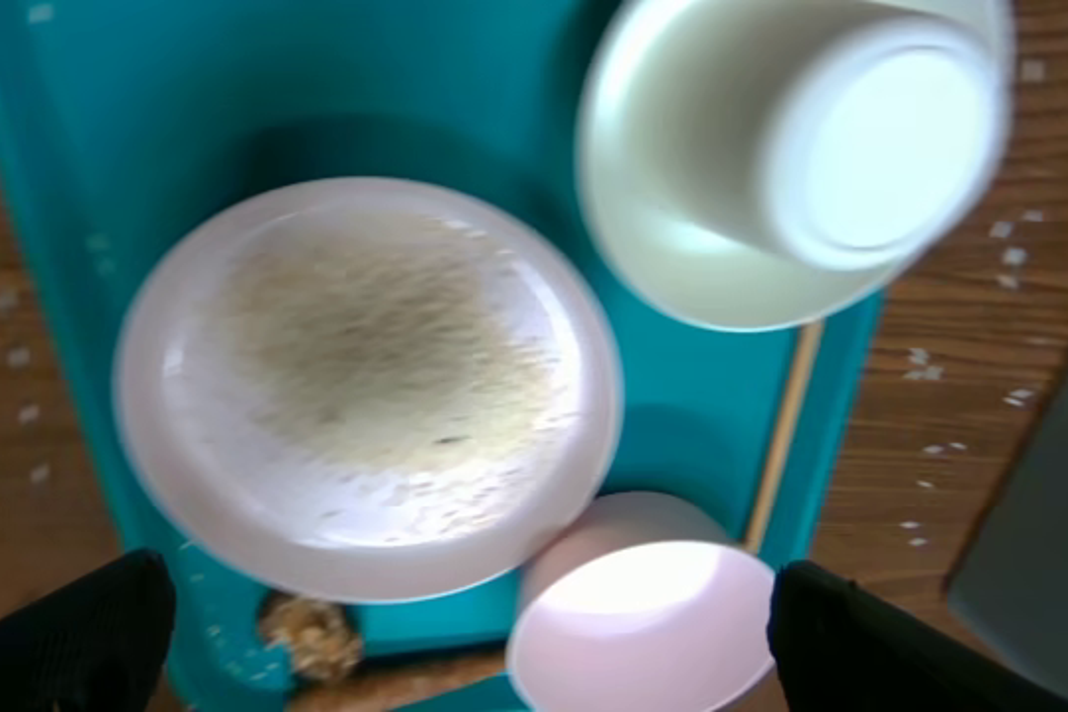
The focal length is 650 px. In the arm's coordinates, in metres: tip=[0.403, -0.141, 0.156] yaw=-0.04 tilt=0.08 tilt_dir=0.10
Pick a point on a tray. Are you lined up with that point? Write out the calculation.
Tray: pixel (163, 105)
Spot straight below the gripper: (438, 273)
Offset right in the image ≈ -0.088 m
Offset up in the image ≈ 0.055 m
Image right, in the arm's axes = (cos(yaw), sin(yaw)) = (cos(-0.04), sin(-0.04)) = (0.999, -0.040)
Image up, in the arm's axes = (-sin(yaw), cos(yaw)) = (0.040, 0.999)
Move = offset right × image right + offset up × image up = -0.088 × (0.999, -0.040) + 0.055 × (0.040, 0.999) = (-0.086, 0.058) m
Goal = tip + move = (0.403, -0.141) + (-0.086, 0.058) = (0.317, -0.083) m
Length of the move = √((-0.086)² + 0.058²) = 0.104 m
Lined up (within 0.02 m)? 0.104 ≥ 0.02, so no
